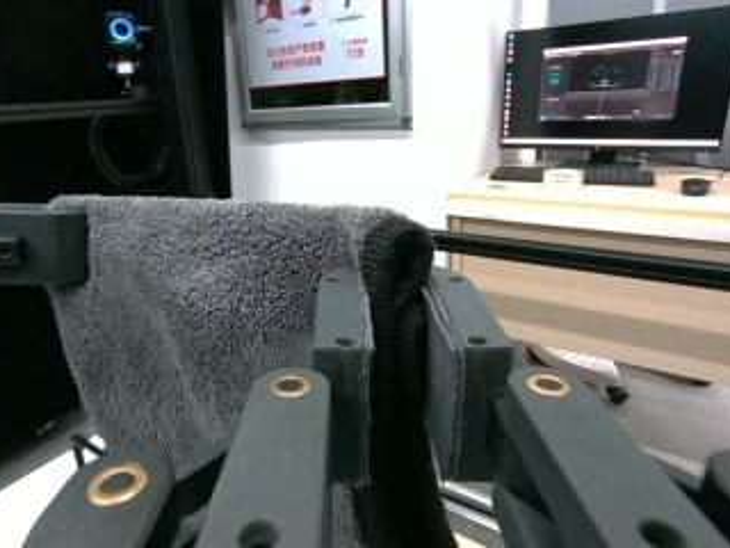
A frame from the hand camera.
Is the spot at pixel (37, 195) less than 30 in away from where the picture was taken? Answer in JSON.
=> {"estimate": false}
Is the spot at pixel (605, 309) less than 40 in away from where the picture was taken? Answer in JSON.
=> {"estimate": false}
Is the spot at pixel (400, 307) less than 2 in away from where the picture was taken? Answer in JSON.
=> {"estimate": false}
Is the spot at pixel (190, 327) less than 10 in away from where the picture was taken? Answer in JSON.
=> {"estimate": true}
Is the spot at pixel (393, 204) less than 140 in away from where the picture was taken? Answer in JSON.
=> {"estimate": true}
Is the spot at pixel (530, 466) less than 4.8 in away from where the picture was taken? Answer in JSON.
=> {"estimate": true}
